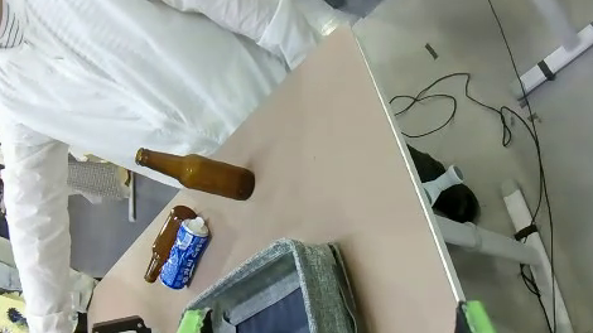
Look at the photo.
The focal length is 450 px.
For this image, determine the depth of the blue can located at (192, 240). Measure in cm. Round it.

approx. 77 centimeters

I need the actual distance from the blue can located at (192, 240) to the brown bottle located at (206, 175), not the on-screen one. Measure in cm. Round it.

approx. 16 centimeters

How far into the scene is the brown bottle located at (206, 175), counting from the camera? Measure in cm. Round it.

approx. 67 centimeters

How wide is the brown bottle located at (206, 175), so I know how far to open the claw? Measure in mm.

approx. 52 millimeters

